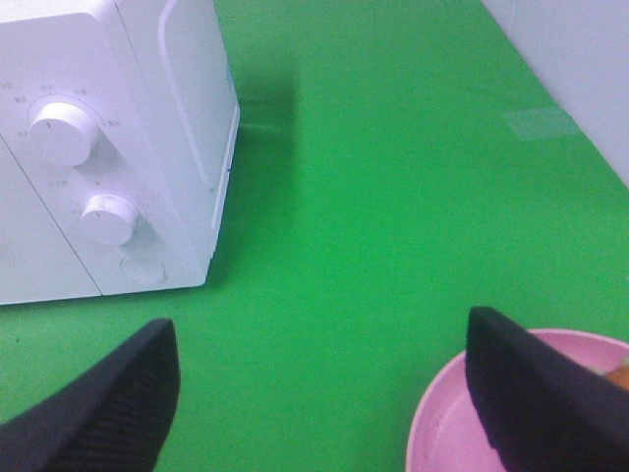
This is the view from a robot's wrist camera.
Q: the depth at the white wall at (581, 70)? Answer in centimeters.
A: about 53.8 centimeters
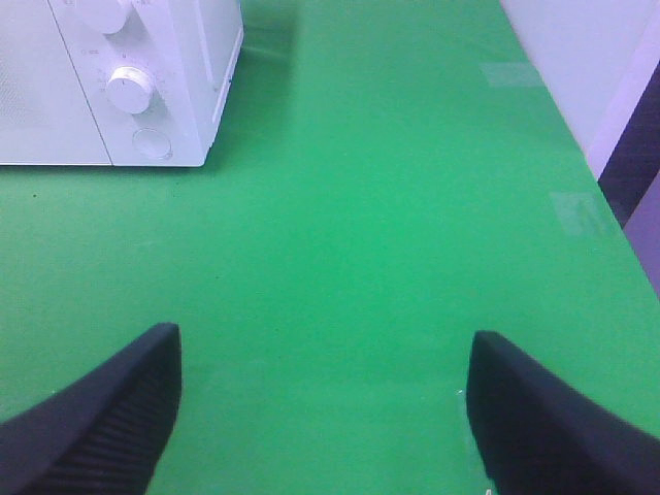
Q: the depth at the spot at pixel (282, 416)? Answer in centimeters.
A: about 35.8 centimeters
